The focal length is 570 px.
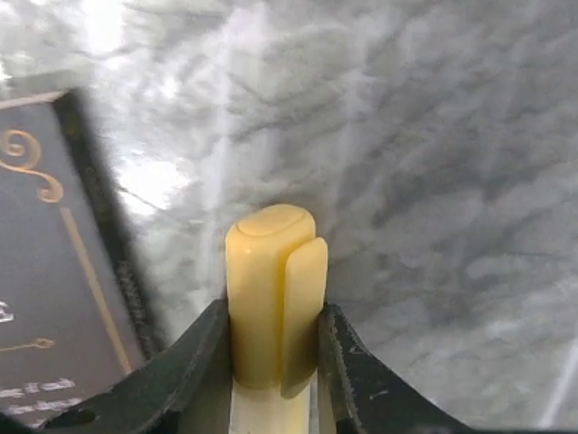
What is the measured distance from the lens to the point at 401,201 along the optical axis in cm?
14.0

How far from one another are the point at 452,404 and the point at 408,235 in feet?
0.20

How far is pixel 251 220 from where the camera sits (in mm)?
126

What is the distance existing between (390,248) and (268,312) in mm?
39

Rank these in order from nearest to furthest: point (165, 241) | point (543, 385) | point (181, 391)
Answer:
point (181, 391), point (165, 241), point (543, 385)

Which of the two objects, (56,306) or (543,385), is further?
(543,385)

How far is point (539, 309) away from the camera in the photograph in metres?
0.15

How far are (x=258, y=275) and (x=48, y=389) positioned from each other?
72 millimetres

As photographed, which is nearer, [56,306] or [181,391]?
[181,391]

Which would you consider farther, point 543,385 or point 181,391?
point 543,385

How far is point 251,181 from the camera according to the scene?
0.449 ft

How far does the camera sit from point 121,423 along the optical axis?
72 millimetres

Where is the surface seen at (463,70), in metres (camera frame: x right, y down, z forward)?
(0.039, -0.032, 0.127)

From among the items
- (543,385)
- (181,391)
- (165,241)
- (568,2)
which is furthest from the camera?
(543,385)

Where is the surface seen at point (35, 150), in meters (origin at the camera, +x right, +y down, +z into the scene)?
(-0.055, -0.014, 0.126)

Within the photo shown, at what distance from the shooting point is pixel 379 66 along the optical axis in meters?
0.13

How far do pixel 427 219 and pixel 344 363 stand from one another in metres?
0.06

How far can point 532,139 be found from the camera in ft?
0.44

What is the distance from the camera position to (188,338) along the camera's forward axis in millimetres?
112

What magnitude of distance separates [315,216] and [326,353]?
0.130 ft

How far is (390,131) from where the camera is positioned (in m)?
0.13

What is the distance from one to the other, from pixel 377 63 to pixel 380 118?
0.49 inches

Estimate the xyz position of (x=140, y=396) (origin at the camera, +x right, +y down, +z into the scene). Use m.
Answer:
(-0.022, 0.027, 0.084)
